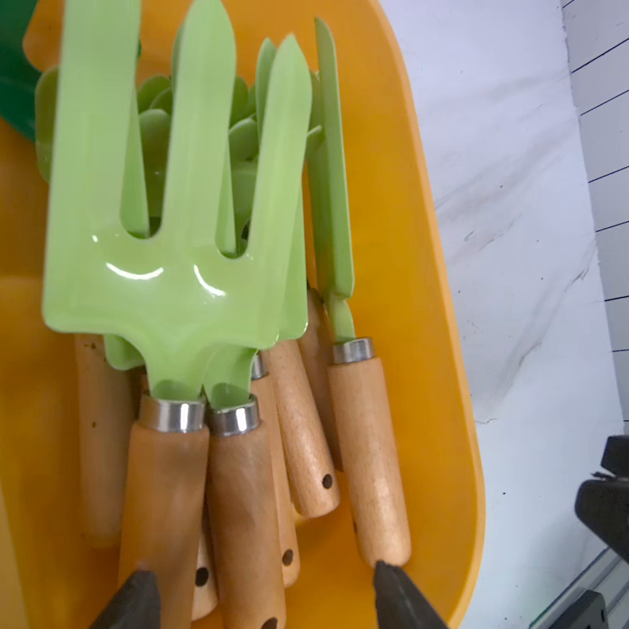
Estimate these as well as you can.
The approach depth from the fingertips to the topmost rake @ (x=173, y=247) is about 47mm.
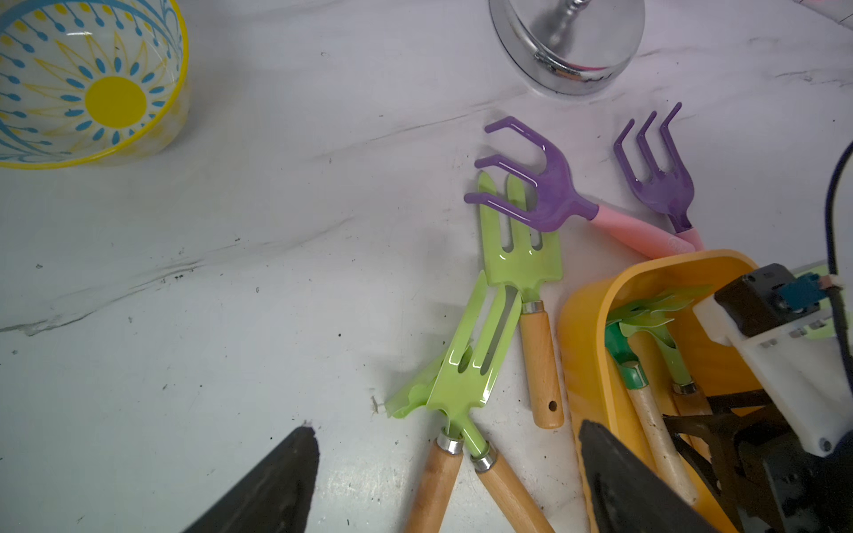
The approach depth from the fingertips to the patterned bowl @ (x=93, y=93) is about 145mm.
